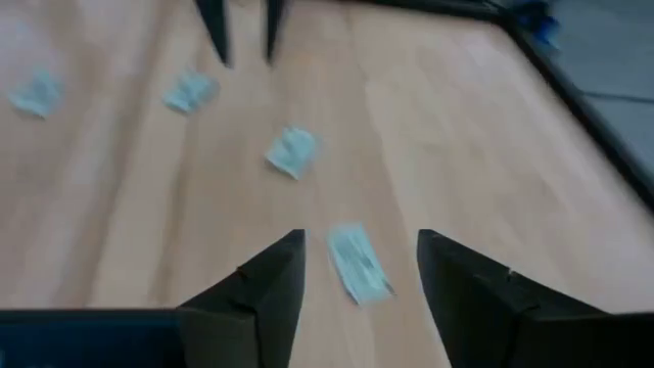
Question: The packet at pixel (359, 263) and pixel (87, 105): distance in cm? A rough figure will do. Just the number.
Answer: 28

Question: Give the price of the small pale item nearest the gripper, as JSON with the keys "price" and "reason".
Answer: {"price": null, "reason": "The price can't be told from the photo."}

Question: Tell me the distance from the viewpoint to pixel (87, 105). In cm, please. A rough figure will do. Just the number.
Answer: 30

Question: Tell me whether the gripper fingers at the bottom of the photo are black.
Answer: Yes, the gripper fingers at the bottom are black.

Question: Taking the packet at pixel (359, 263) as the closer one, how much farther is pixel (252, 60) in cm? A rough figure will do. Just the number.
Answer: 12

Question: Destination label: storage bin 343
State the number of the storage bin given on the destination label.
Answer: The destination label gives storage bin number 343.

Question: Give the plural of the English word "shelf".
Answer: The plural of "shelf" is "shelves".

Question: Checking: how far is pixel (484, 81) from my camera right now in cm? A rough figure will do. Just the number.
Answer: 46

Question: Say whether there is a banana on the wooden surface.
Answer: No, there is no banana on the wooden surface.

